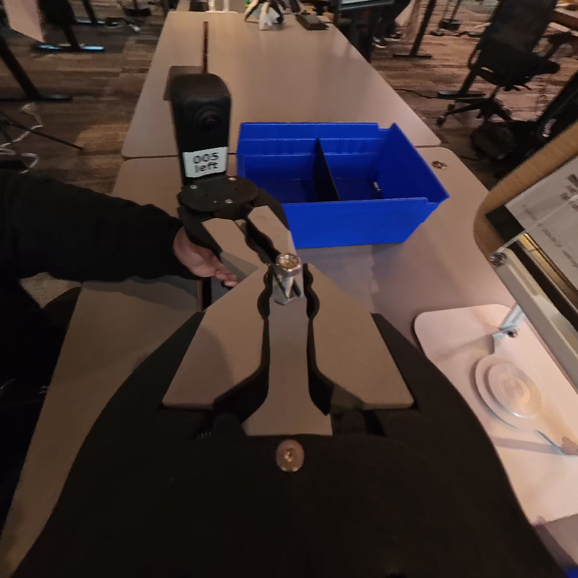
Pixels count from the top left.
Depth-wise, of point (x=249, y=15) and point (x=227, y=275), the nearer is point (x=227, y=275).
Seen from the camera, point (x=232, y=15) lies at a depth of 1.142 m.
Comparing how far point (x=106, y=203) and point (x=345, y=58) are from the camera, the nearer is point (x=106, y=203).
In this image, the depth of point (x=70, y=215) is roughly 0.300 m.
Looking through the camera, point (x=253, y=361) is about 0.075 m away.
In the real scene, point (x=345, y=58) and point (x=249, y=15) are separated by 0.543 m, point to point.
